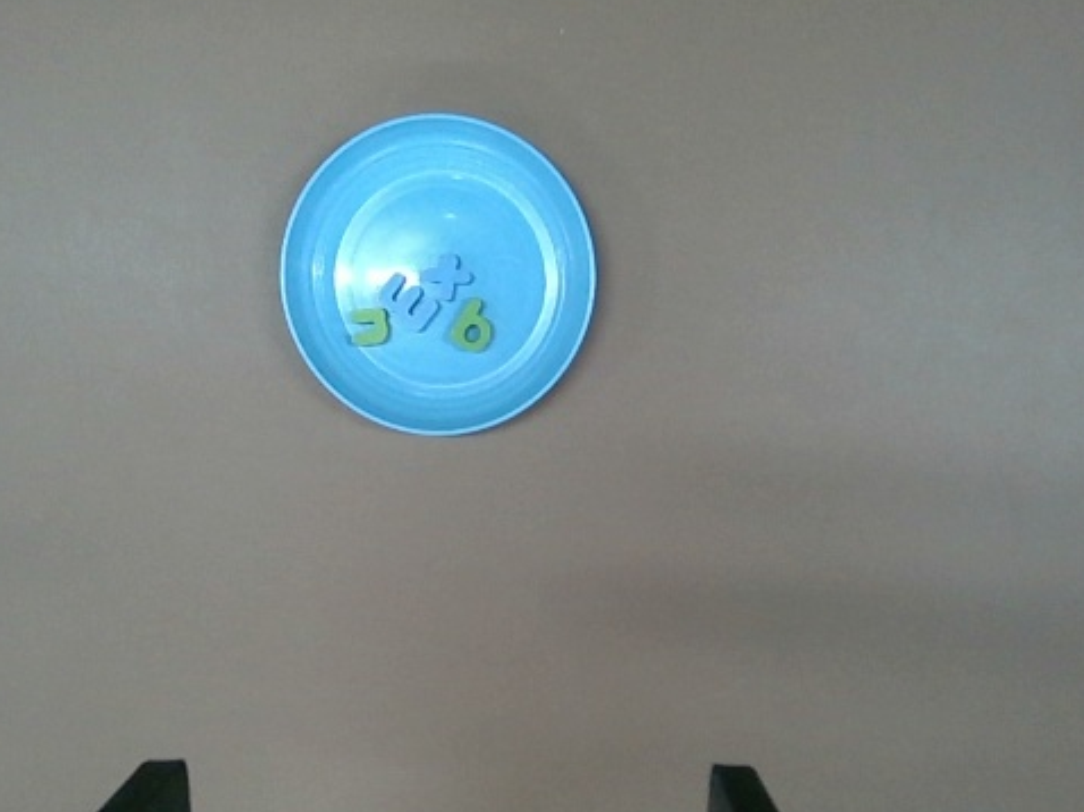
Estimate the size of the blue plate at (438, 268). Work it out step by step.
Real size ≈ 20.1 cm
Opposite edges: (438, 114), (438, 434)
Size in the image = 434 - 114 = 320 px
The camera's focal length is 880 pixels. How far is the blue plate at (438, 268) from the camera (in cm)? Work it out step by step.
Depth = focal length * real size / size in the image = 880 * 20.1 / 320 = 55.3 cm
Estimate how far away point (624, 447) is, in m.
0.596
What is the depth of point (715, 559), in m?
0.608
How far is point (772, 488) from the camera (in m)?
0.600
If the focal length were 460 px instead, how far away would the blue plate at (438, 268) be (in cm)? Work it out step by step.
Depth = focal length * real size / size in the image = 460 * 20.1 / 320 = 28.9 cm
